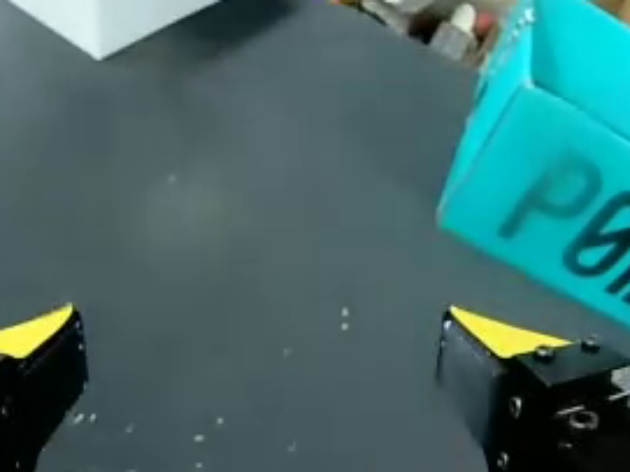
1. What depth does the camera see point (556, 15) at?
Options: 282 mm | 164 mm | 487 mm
487 mm
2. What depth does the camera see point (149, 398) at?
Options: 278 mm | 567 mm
278 mm
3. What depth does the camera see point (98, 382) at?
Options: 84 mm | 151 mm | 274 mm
274 mm
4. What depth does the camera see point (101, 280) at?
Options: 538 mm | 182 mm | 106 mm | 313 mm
313 mm
